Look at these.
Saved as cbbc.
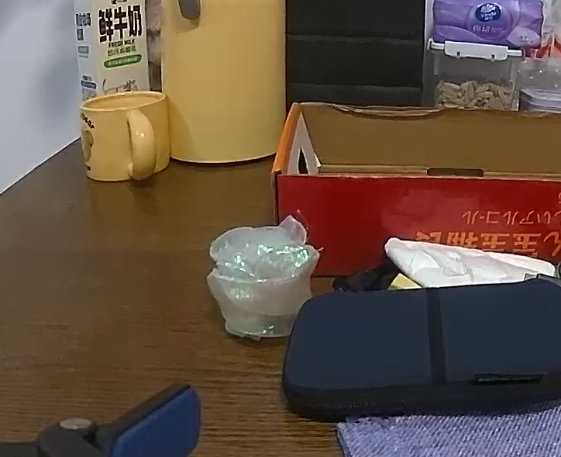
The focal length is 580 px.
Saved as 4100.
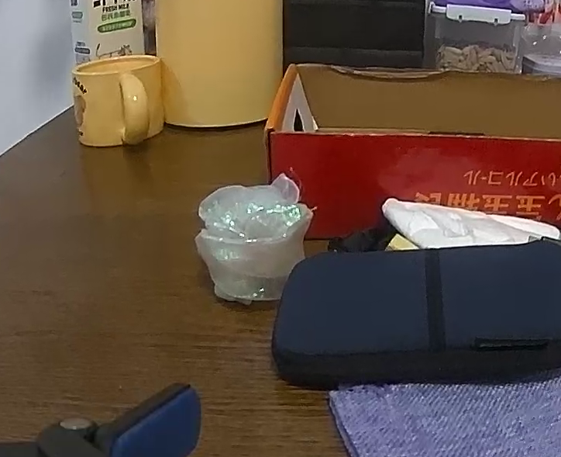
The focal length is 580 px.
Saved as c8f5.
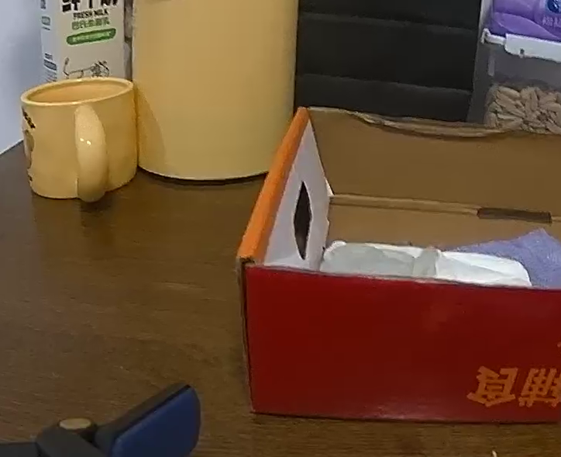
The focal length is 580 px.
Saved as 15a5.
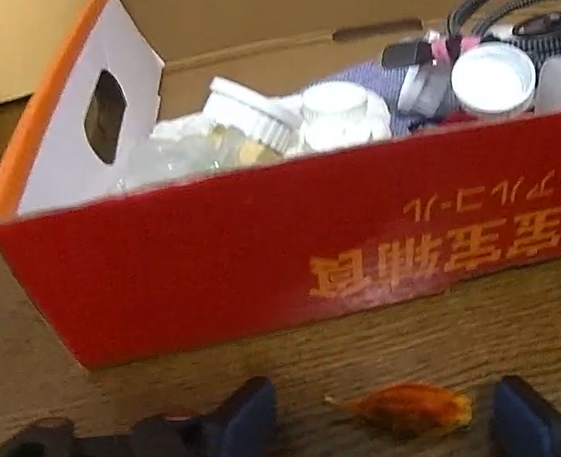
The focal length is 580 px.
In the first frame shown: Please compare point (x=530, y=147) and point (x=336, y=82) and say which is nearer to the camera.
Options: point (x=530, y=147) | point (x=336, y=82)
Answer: point (x=530, y=147)
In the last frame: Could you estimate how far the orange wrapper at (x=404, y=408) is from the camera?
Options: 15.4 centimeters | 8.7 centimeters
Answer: 15.4 centimeters
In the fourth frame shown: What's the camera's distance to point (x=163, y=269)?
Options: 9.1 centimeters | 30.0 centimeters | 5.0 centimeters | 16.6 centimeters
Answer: 16.6 centimeters
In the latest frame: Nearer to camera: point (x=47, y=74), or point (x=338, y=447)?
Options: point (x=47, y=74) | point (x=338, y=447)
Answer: point (x=338, y=447)
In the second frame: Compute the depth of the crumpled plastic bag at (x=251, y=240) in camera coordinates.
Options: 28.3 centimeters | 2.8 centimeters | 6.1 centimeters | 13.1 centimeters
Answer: 28.3 centimeters
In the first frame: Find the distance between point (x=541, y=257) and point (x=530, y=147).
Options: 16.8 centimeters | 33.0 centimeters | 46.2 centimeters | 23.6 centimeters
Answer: 23.6 centimeters
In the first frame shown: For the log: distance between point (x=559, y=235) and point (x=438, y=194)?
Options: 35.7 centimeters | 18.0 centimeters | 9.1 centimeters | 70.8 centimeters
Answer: 9.1 centimeters
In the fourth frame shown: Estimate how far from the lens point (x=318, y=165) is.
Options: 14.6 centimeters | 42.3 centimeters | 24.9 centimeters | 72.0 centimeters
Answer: 14.6 centimeters
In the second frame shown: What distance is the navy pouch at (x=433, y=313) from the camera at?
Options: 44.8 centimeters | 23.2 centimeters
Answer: 23.2 centimeters
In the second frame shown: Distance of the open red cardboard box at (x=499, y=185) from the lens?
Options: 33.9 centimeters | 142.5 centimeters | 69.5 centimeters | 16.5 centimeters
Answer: 33.9 centimeters
